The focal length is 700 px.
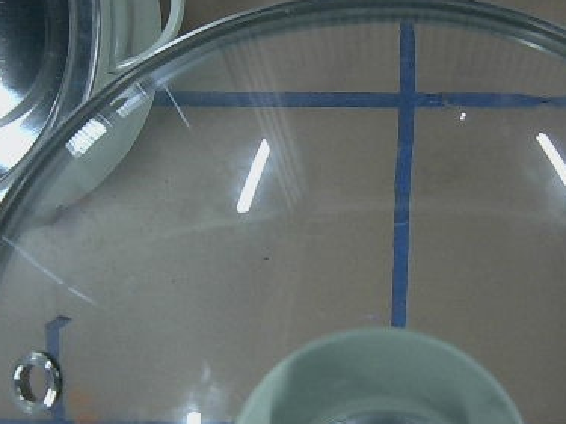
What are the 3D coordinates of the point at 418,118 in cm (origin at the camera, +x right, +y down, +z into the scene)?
(8.8, -6.1, 45.3)

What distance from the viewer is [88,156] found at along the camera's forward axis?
0.746 feet

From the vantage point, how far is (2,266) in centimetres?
22.3

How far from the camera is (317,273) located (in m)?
0.477

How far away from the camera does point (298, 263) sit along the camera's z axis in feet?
1.564

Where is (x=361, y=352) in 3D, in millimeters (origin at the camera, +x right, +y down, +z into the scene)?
(20, 36, 176)

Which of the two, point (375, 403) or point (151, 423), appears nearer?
point (375, 403)

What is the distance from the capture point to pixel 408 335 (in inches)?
7.07

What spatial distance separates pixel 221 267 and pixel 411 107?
0.541 feet

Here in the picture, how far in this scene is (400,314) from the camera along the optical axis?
47.8 cm

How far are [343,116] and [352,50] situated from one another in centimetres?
4.2

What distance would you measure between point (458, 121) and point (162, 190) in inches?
7.68

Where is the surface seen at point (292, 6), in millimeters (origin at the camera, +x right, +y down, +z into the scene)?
(3, -62, 213)

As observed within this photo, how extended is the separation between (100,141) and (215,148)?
23.1 cm

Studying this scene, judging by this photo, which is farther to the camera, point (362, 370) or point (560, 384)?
point (560, 384)

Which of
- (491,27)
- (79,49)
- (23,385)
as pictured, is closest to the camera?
(491,27)

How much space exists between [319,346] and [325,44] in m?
0.300

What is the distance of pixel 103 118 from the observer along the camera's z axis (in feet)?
0.727

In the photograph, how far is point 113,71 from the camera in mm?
342

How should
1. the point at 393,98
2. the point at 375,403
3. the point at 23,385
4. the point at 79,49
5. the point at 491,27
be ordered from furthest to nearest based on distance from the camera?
the point at 393,98 → the point at 79,49 → the point at 23,385 → the point at 491,27 → the point at 375,403

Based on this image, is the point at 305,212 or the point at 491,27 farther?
the point at 305,212

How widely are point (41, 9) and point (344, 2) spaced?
10.49 inches

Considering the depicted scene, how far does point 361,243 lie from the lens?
47.1 cm
